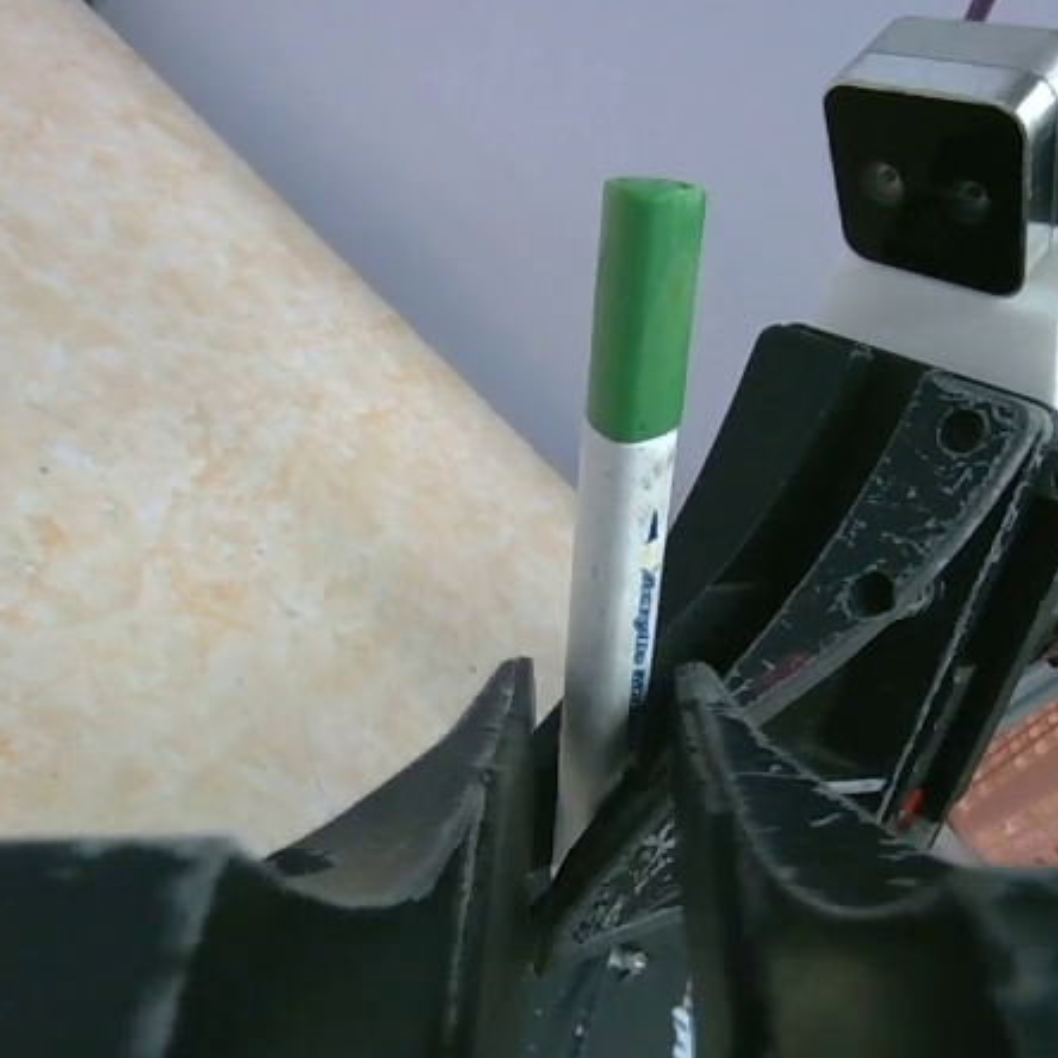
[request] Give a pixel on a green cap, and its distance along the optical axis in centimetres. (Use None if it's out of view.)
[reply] (646, 289), 11 cm
